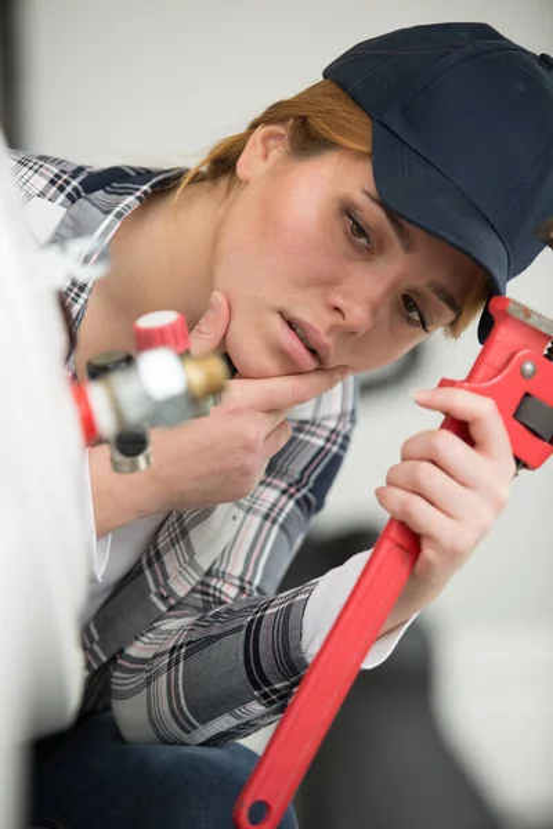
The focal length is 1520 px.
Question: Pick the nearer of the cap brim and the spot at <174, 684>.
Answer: the cap brim

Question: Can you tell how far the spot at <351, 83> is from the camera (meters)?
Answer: 1.23 metres

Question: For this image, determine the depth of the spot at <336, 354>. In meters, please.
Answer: 1.26 metres

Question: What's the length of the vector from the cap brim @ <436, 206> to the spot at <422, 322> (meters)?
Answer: 0.12 metres

